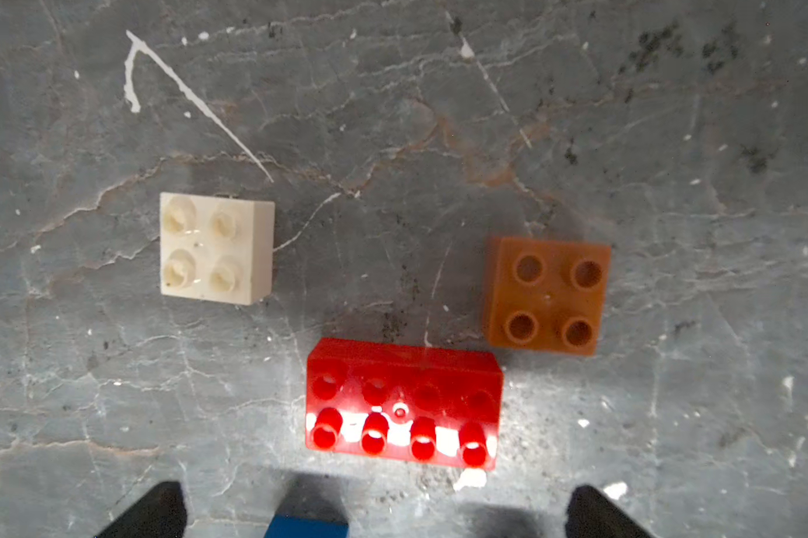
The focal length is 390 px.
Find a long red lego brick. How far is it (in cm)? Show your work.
Location: (403, 403)
Opposite edges: (307, 394), (499, 412)
Size in pixels = √((499 - 307)² + (412 - 394)²) = 193 px
True size ≈ 6.1 cm
Distance from the camera = focal length × true size / size in pixels = 390 × 6.1 / 193 = 12.3 cm
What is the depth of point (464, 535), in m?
0.15
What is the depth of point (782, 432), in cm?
13.3
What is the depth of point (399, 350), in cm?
13.8
